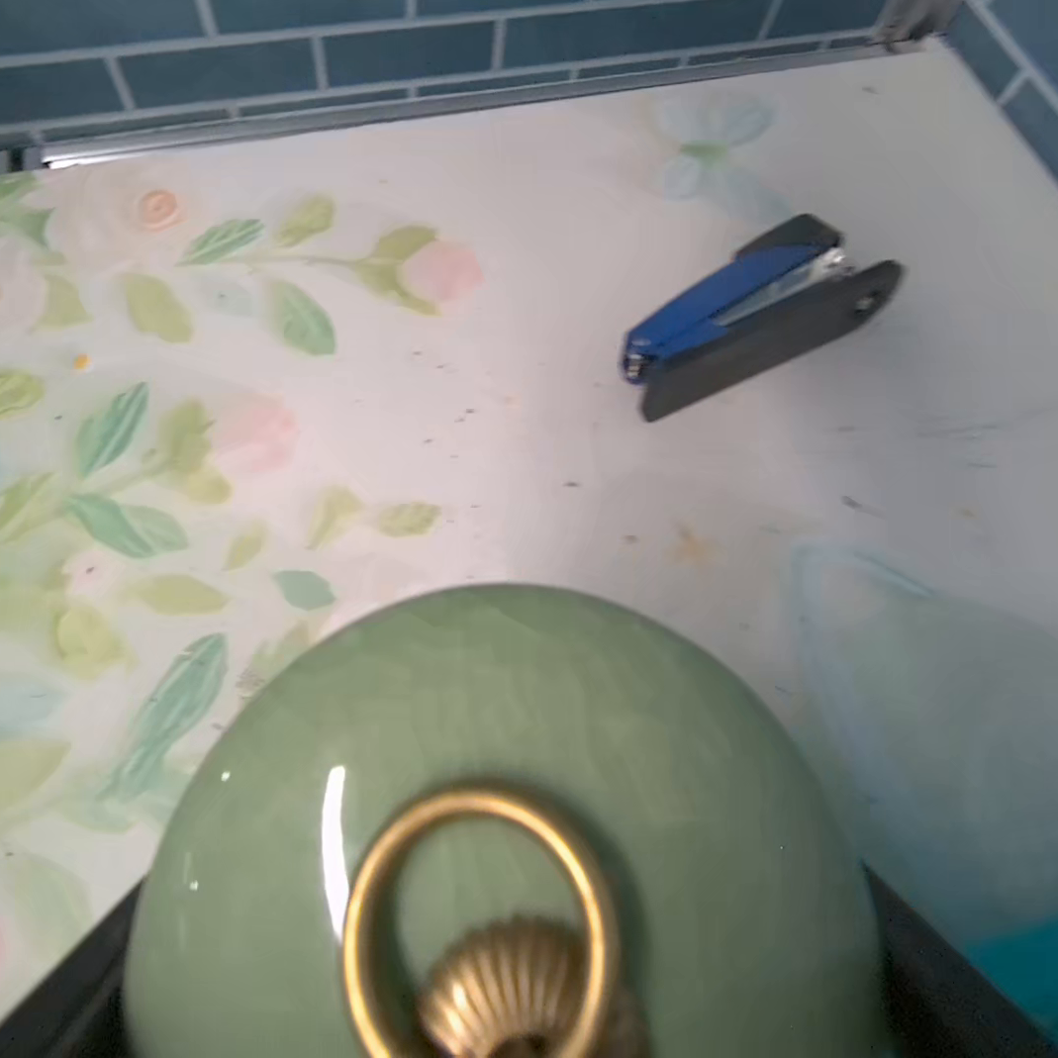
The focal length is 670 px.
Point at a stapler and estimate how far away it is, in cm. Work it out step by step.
Location: (787, 297)
Endpoints: (730, 262), (783, 362)
Size in the image = sqrt((783 - 730)^2 + (362 - 262)^2) = 113 px
Actual size ≈ 5.7 cm
Distance = focal length * actual size / size in the image = 670 * 5.7 / 113 = 33.8 cm
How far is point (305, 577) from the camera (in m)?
0.295
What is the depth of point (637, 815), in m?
0.063
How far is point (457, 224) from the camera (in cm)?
39.0
